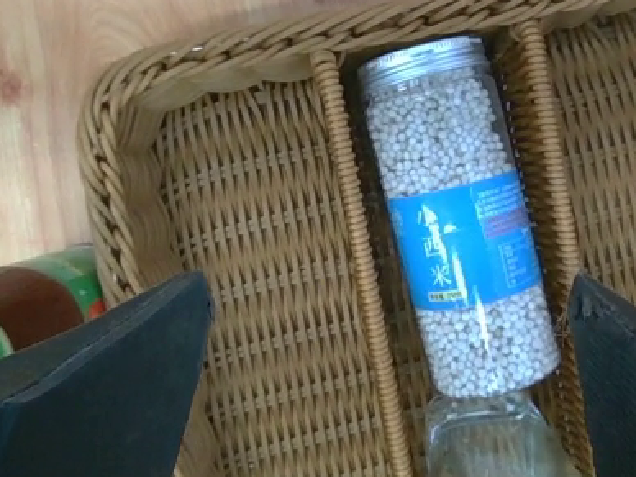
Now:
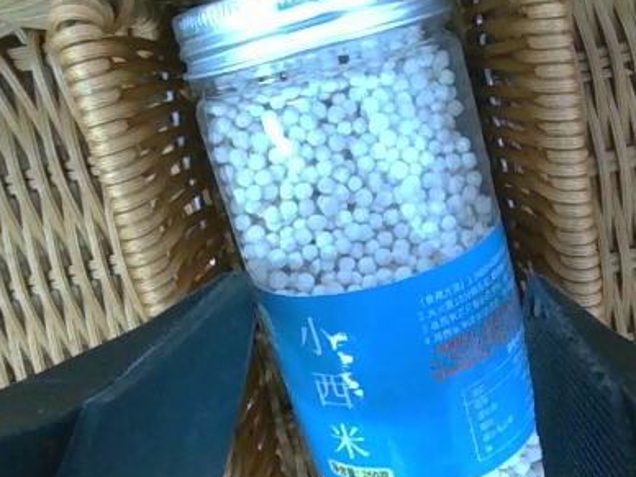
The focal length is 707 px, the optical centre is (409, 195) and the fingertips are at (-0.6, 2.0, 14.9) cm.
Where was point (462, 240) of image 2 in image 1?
[495, 176]
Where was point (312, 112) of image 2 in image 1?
[420, 116]
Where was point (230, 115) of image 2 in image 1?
[380, 116]
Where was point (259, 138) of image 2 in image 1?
[395, 127]
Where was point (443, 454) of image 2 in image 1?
[489, 282]
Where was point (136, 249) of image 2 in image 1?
[349, 193]
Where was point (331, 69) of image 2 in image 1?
[431, 91]
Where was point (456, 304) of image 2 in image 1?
[495, 199]
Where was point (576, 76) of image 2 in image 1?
[554, 106]
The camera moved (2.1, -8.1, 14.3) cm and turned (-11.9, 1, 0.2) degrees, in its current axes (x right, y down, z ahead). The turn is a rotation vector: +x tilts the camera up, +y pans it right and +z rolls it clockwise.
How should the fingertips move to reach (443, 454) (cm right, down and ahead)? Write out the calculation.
In image 1: (489, 282)
Lens distortion: small
With the camera's turn undone = (489, 282) rotated by (11.9, -1, -0.2) degrees = (476, 134)
Parallax in y = 134 - 454 = -320 px
Pixels from centre = 134 - 195 = -61 px
Depth = (focal length × move down - pixels from centre × move ahead) / parallax = (707 × (-8.1) - (-61) × 14.3) / (-320) = (-5726.7 - (-872.3)) / (-320) = -4854.4 / (-320) = 15.2 cm
Right of the camera = (x - centre x) × depth / focal length = (443 - 409) × 15.2 / 707 = 0.7 cm
Down from the camera = (y - centre y) × depth / focal length = (454 - 195) × 15.2 / 707 = 5.6 cm
Offset = (right, down, depth) - fingertips = (0.7, 5.6, 15.2) - (-0.6, 2.0, 14.9) = (1.3, 3.6, 0.3) cm
If I closed now, would that point be between the fingertips? no
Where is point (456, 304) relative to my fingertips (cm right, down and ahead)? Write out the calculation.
In image 1: (495, 199)
Lens distortion: small
With the camera's turn undone = (495, 199) rotated by (11.9, -1, -0.2) degrees = (484, 50)
Parallax in y = 50 - 304 = -254 px
Pixels from centre = 50 - 195 = -145 px
Depth = (focal length × move down - pixels from centre × move ahead) / parallax = (707 × (-8.1) - (-145) × 14.3) / (-254) = (-5726.7 - (-2073.5)) / (-254) = -3653.2 / (-254) = 14.4 cm
Right of the camera = (x - centre x) × depth / focal length = (456 - 409) × 14.4 / 707 = 1.0 cm
Down from the camera = (y - centre y) × depth / focal length = (304 - 195) × 14.4 / 707 = 2.2 cm
Offset = (right, down, depth) - fingertips = (1.0, 2.2, 14.4) - (-0.6, 2.0, 14.9) = (1.6, 0.2, -0.5) cm
If I closed now, would that point be between the fingertips? yes
